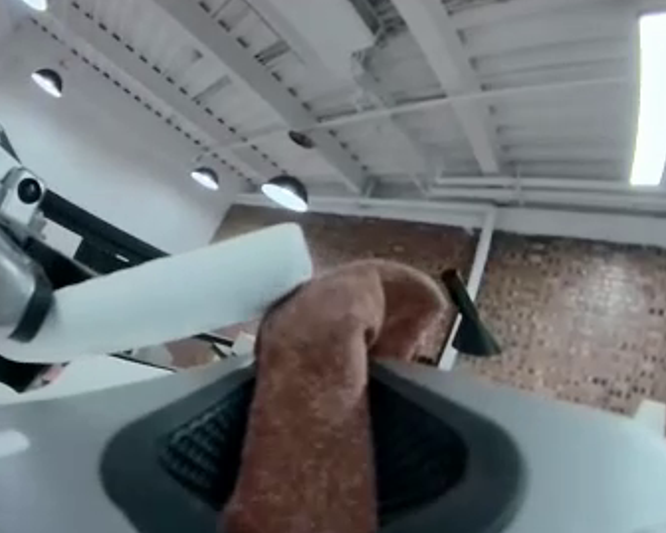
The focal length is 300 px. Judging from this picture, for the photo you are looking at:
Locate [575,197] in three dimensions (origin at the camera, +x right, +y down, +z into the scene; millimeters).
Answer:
(2016, -494, 2059)

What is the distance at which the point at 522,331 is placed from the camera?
93.19 inches

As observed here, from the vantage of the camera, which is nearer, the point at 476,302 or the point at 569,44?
the point at 569,44

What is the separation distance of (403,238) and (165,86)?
4025 mm

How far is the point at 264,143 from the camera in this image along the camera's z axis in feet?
14.012

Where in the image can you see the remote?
(163,292)

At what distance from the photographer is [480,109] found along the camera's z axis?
1979 mm

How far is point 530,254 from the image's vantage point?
99.93 inches

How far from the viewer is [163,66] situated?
3.161 m

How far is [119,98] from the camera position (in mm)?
3893

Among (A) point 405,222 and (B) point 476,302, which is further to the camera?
(A) point 405,222

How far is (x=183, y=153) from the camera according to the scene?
16.090 feet

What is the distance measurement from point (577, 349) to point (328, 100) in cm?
324.2

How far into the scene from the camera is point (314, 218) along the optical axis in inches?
182.62

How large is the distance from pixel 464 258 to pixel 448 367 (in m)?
1.096

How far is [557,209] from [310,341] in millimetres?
3229

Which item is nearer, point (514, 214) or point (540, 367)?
point (540, 367)

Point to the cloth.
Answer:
(308, 472)

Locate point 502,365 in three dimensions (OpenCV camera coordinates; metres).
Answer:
(1.426, 0.871, 2.368)
